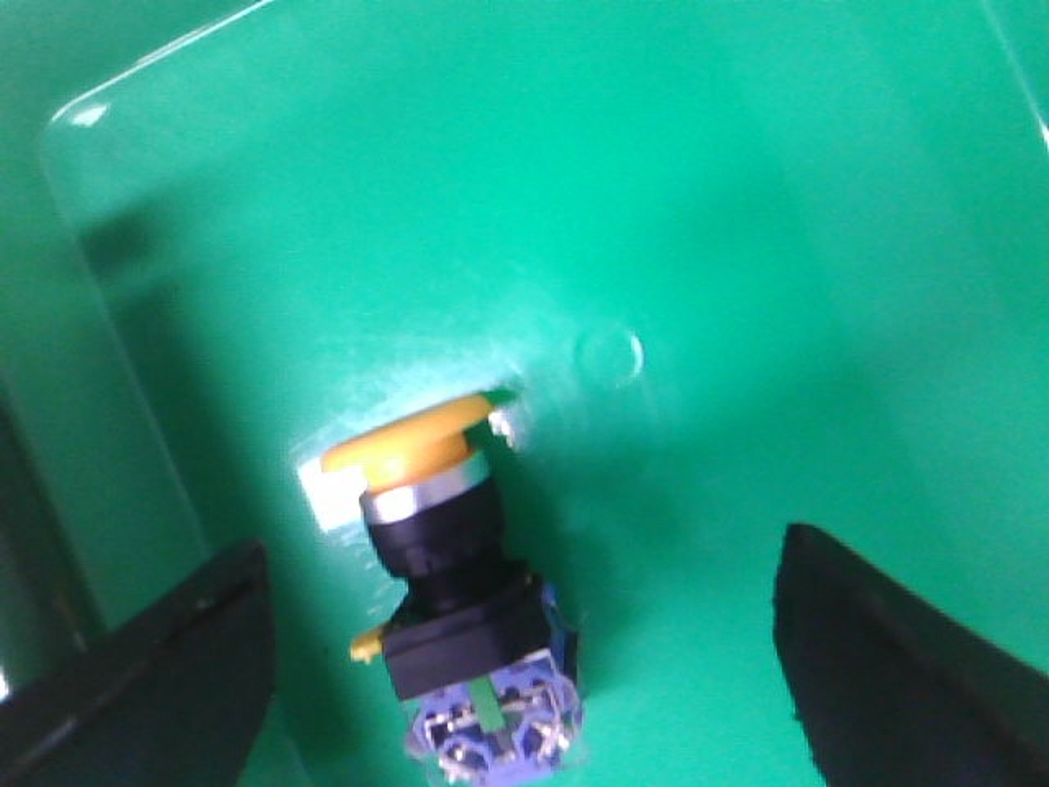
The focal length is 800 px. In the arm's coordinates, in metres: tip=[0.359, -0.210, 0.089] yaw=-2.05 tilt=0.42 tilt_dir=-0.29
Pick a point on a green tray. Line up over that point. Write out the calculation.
Green tray: pixel (738, 236)
Going straight down, the gripper lands at: (564, 525)
Error right in the picture: about 0.043 m
Error up in the picture: about 0.066 m
Picture right, in the arm's axes = (cos(yaw), sin(yaw)) = (cos(-2.05), sin(-2.05)) = (-0.461, -0.887)
Picture up, in the arm's axes = (-sin(yaw), cos(yaw)) = (0.887, -0.461)
Move = error right * picture right + error up * picture up = 0.043 * (-0.461, -0.887) + 0.066 * (0.887, -0.461) = (0.039, -0.069) m
Target = tip + move = (0.359, -0.210) + (0.039, -0.069) = (0.398, -0.279) m
Distance to move = sqrt(0.039^2 + (-0.069)^2) = 0.079 m
Lined up before moving (within 0.02 m)? 0.079 >= 0.02, so no
